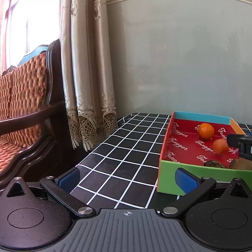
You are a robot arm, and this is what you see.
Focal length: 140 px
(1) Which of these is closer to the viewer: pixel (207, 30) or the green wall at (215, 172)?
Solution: That would be the green wall at (215, 172).
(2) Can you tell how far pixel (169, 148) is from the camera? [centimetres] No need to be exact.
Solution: Depth: 30cm.
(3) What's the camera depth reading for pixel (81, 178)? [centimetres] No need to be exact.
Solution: Depth: 23cm.
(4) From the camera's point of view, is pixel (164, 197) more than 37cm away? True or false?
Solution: False
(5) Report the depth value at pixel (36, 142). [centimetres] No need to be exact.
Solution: Somewhere near 57cm.
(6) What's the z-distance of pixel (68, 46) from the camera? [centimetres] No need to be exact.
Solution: 47cm.
